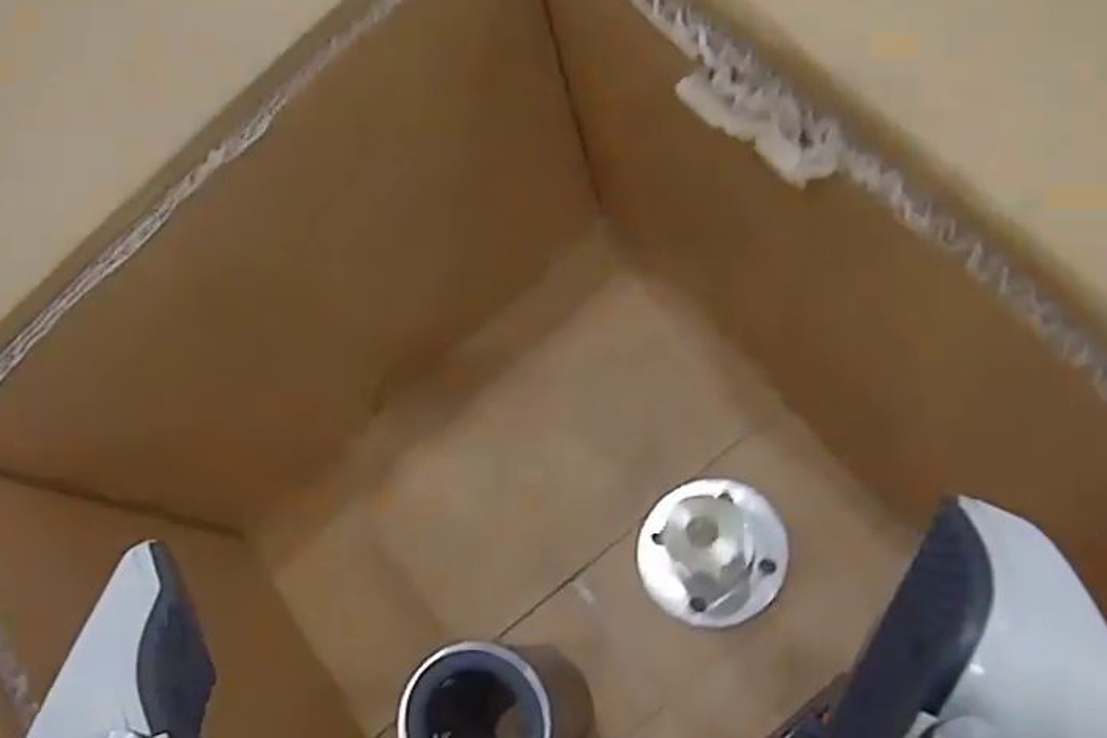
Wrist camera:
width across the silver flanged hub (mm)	56
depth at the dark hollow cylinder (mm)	262
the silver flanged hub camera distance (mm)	287
